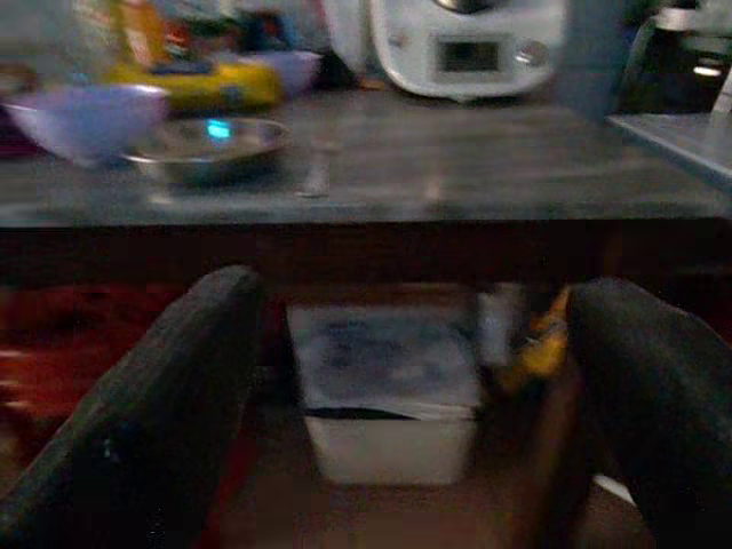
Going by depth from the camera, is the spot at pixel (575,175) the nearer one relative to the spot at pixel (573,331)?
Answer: no
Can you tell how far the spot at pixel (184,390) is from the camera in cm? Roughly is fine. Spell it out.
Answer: seven centimetres
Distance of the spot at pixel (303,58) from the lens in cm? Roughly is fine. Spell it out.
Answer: seventy-seven centimetres
